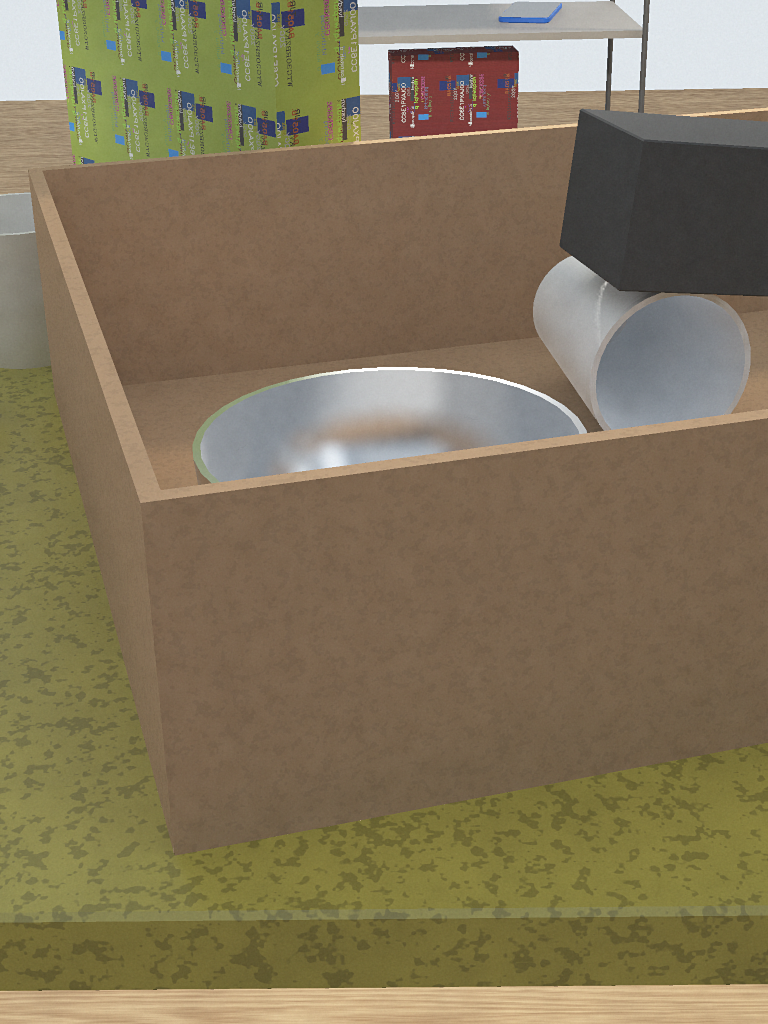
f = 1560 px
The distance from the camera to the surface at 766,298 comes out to 91.2cm.
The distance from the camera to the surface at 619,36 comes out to 226.0cm.
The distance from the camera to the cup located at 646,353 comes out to 79.2cm.
